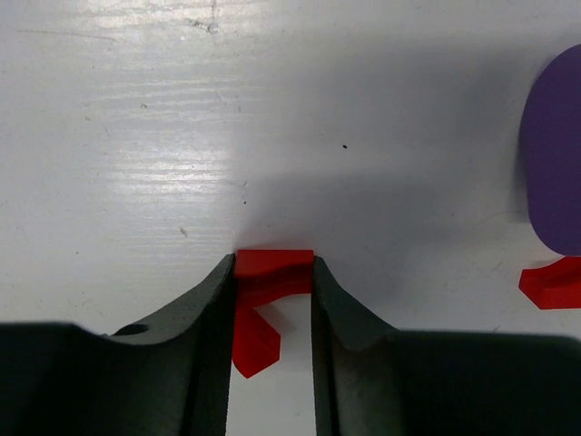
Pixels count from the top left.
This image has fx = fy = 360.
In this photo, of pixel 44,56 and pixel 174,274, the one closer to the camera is pixel 44,56.
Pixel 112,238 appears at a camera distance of 5.8 inches.
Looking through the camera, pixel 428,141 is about 5.1 inches away.
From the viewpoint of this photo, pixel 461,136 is 5.1 inches away.
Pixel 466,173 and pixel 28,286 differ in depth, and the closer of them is pixel 466,173.
